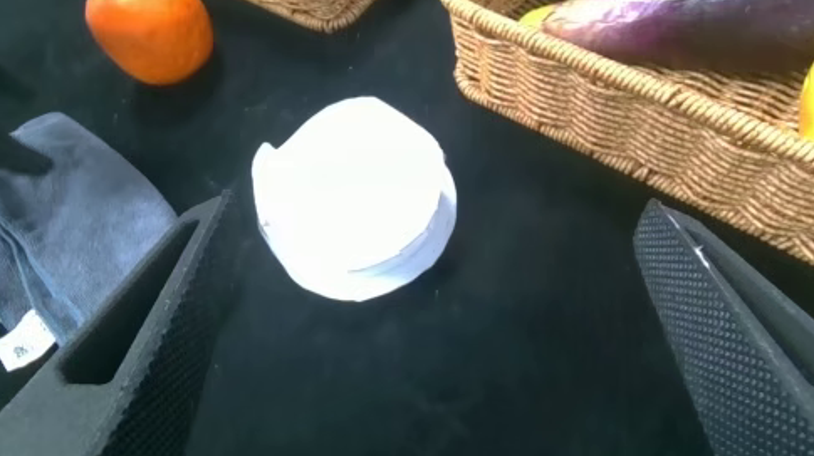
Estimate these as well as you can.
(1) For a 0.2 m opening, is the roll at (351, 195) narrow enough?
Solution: Yes
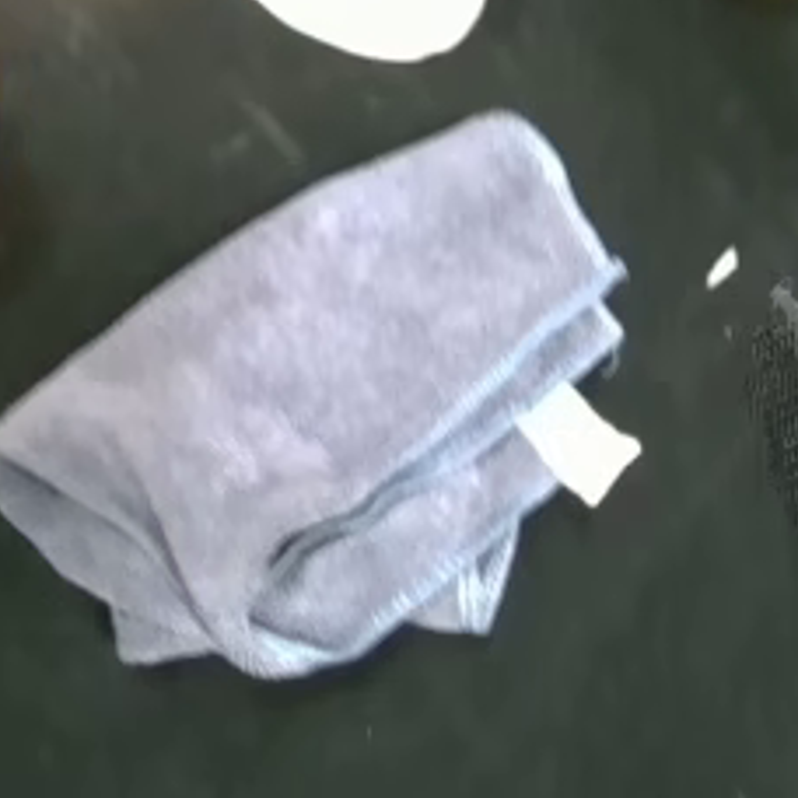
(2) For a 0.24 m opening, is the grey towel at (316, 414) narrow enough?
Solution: Yes
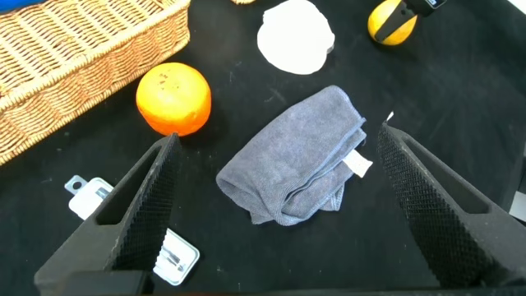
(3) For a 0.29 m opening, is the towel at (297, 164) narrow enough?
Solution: Yes
